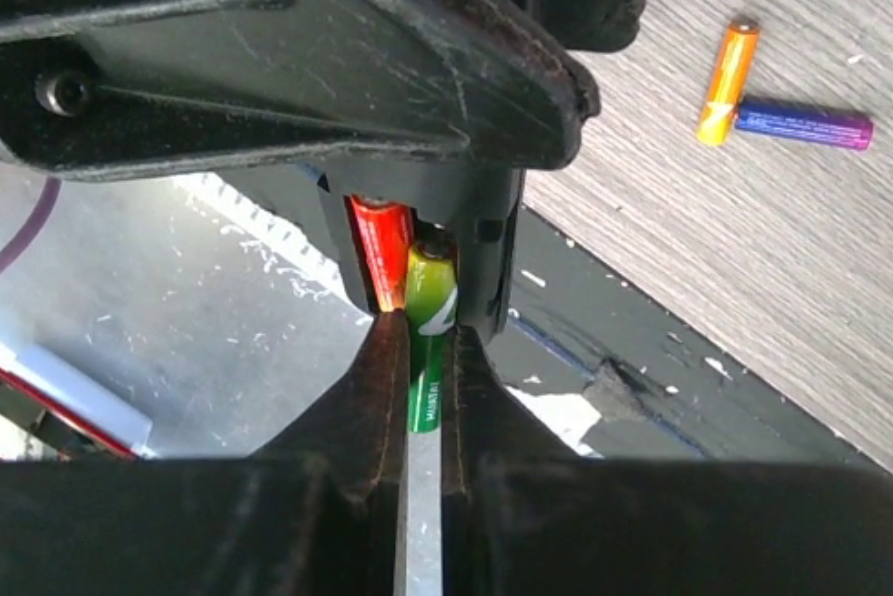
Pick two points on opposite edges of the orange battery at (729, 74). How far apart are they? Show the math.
True span ≈ 4.3 cm
Edges: (709, 144), (746, 21)
Span in pixels = sqrt((746 - 709)^2 + (144 - 21)^2) = 128 px
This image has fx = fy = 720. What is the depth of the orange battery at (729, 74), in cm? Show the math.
Depth = focal length * true span / span in pixels = 720 * 4.3 / 128 = 24.2 cm
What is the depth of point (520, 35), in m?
0.075
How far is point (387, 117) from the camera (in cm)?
8.8
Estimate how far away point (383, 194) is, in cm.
11.8
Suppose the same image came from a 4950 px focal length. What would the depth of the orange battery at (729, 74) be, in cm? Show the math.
Depth = focal length * true span / span in pixels = 4950 * 4.3 / 128 = 166.3 cm
